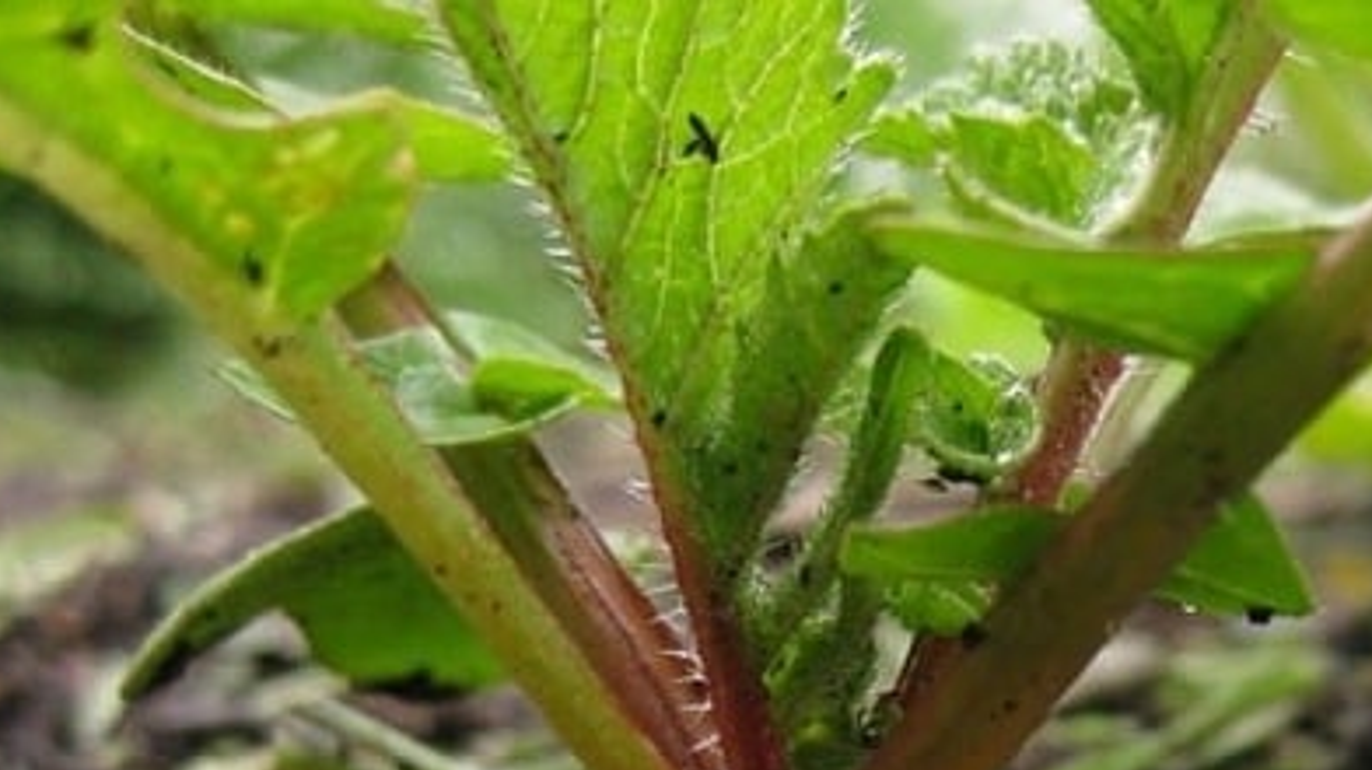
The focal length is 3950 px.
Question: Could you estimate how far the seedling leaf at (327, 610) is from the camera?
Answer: 19.4 cm

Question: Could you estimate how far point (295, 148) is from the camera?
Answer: 15.7 cm

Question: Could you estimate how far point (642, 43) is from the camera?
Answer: 17.0 cm

